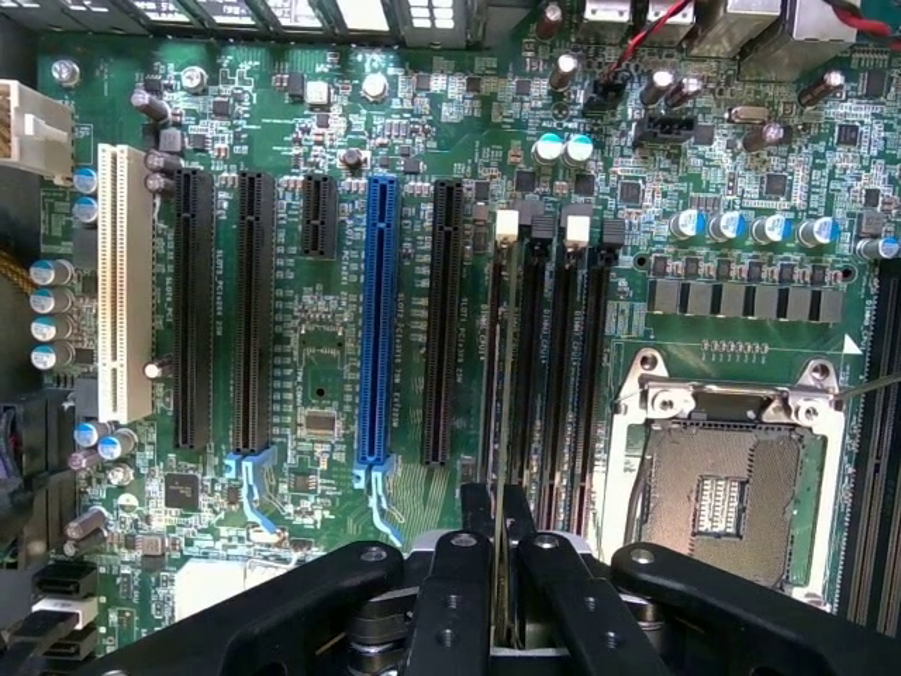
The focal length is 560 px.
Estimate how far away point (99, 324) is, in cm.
17.0
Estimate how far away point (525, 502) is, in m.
0.143
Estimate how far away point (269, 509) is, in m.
0.190
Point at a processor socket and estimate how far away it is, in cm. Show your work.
Location: (720, 480)
Edges: (605, 457), (836, 482)
Size in pixels = √((836 - 605)² + (482 - 457)²) = 232 px
Real size ≈ 7.8 cm
Depth = focal length · real size / size in pixels = 560 · 7.8 / 232 = 18.8 cm
